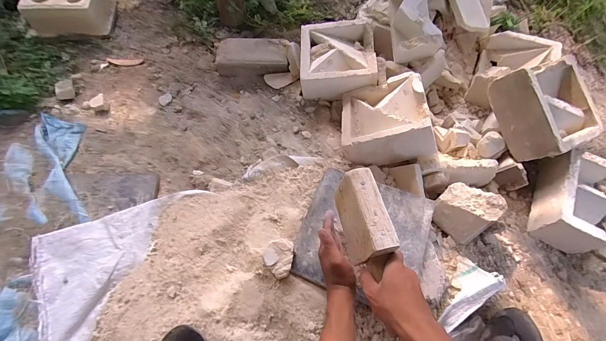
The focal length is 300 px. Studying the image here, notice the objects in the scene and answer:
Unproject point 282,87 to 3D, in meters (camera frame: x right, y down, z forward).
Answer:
(-0.059, -0.241, 0.874)

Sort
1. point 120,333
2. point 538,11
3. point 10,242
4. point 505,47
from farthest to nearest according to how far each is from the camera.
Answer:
point 538,11, point 505,47, point 10,242, point 120,333

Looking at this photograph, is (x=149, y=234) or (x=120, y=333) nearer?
(x=120, y=333)

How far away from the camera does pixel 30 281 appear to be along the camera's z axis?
59.5 cm

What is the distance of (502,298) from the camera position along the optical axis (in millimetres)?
616

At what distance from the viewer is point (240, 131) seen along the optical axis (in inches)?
32.08

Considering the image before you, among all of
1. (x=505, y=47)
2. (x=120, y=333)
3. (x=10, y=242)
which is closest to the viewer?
(x=120, y=333)

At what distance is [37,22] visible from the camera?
3.251ft

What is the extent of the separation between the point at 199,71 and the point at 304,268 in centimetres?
68.8

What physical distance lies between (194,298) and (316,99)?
579 mm

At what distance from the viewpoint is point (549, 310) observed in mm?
605

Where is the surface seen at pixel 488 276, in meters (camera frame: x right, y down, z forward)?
(0.368, 0.211, 0.594)

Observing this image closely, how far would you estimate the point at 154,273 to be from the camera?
60.8cm

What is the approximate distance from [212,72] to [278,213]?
1.746 ft

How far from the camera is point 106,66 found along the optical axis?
0.96 meters

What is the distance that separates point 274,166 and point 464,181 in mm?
437

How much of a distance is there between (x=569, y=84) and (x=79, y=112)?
4.195ft

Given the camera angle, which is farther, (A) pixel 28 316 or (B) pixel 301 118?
(B) pixel 301 118

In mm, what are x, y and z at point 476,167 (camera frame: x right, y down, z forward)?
(383, -7, 665)

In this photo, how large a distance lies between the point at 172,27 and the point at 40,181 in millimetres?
631

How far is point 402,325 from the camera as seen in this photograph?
0.39m

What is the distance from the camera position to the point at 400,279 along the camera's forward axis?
1.418 ft

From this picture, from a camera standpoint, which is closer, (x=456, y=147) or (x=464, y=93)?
(x=456, y=147)
